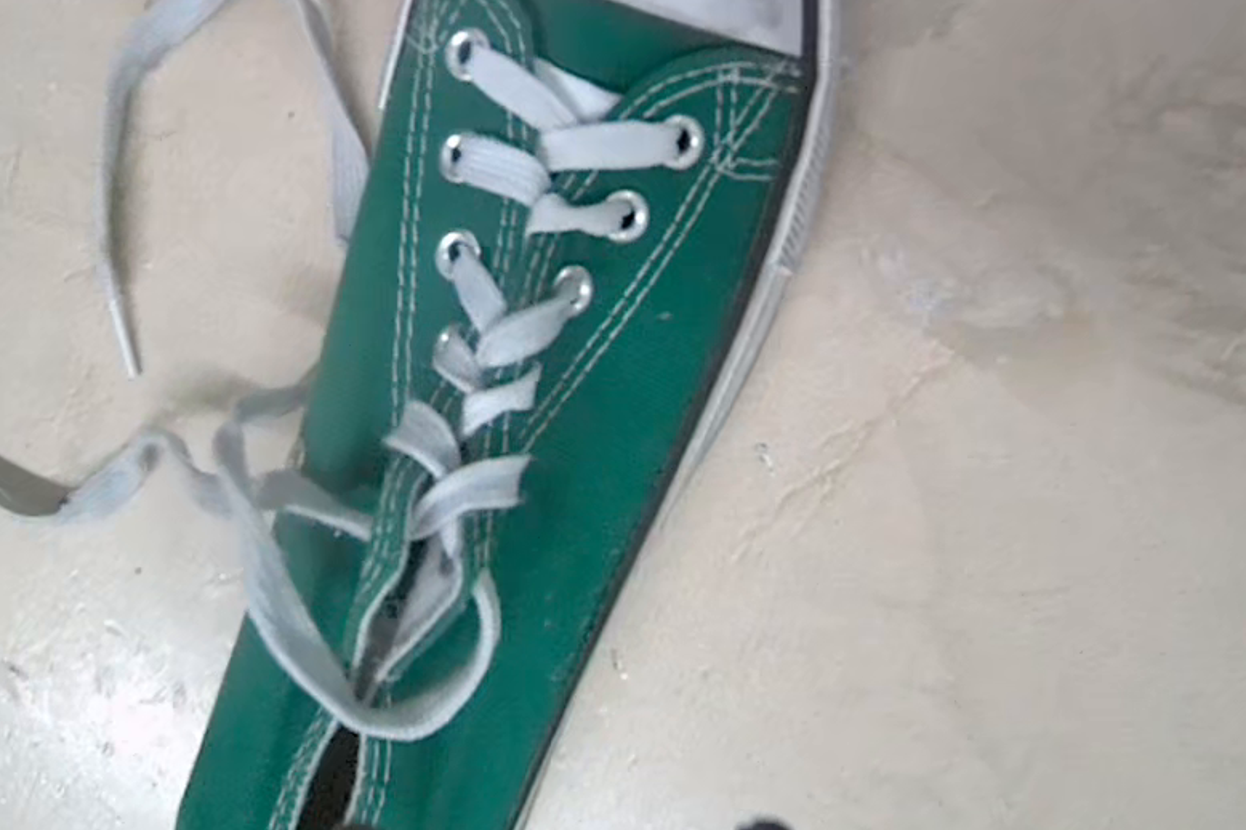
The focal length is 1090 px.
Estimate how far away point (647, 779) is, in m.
0.24
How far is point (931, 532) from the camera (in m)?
0.23
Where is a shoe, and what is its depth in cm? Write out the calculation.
Position in the image: (582, 213)
Opposite edges: (324, 345), (673, 491)
Span in the image = √((673 − 324)² + (491 − 345)²) = 378 px
Actual span ≈ 7.3 cm
Distance from the camera = focal length × actual span / span in the image = 1090 × 7.3 / 378 = 21.1 cm
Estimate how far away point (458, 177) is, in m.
0.20
